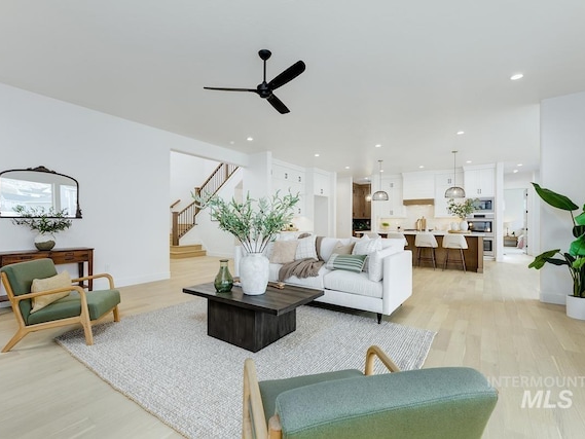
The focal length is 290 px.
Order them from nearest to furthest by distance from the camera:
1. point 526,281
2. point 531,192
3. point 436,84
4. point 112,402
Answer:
point 112,402 < point 436,84 < point 526,281 < point 531,192

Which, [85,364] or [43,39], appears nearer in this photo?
[85,364]

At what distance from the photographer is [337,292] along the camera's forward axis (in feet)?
11.7

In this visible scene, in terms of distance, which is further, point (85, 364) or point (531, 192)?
point (531, 192)

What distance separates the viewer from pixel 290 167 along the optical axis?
846 cm

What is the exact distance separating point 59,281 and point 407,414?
131 inches

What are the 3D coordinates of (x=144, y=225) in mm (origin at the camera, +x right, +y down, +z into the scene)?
(-2739, 114, 5265)

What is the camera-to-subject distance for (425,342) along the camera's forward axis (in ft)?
9.26

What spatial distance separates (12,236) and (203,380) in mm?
3688

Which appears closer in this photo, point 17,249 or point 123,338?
point 123,338

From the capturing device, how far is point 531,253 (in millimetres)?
9812

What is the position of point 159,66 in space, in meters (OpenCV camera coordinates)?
(-1.49, -1.72, 3.21)

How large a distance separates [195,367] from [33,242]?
135 inches

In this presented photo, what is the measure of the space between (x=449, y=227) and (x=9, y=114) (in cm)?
1021

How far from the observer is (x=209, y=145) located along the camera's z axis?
20.8ft

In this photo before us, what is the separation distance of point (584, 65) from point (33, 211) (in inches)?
279

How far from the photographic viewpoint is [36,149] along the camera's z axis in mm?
4005

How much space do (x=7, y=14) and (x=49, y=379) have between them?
3.01 metres

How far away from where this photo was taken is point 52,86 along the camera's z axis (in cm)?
373

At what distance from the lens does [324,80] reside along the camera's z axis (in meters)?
3.53

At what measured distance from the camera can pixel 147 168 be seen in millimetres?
5289

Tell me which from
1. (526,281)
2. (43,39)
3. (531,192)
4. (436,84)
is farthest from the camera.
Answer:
(531,192)

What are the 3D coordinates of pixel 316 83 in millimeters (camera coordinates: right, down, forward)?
(288, -1686, 3605)
